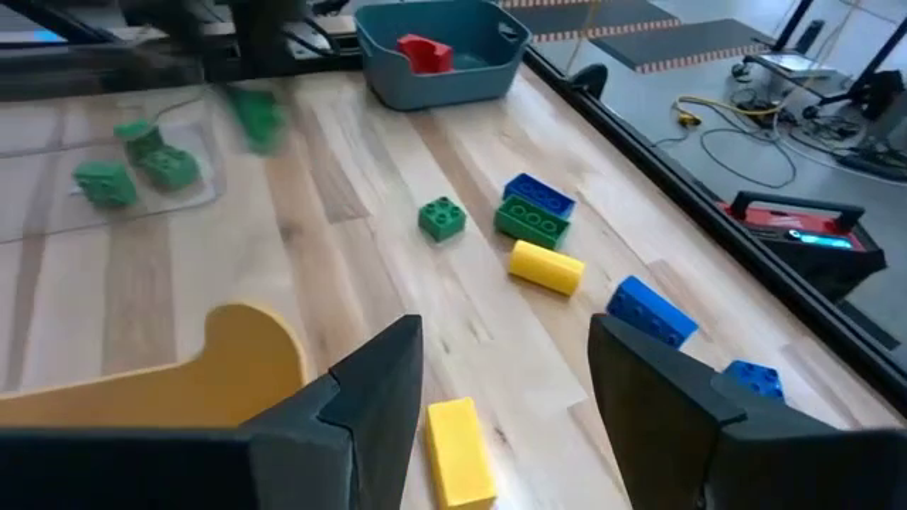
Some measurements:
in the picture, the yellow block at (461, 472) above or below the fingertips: below
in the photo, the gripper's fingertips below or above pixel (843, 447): above
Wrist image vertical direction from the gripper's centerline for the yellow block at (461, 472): down
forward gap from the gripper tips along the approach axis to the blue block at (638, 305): 230 mm
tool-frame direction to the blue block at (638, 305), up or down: down
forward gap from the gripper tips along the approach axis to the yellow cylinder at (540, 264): 265 mm
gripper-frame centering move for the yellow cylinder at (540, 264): 58 mm right and 85 mm down
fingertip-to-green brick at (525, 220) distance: 336 mm
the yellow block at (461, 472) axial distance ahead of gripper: 105 mm
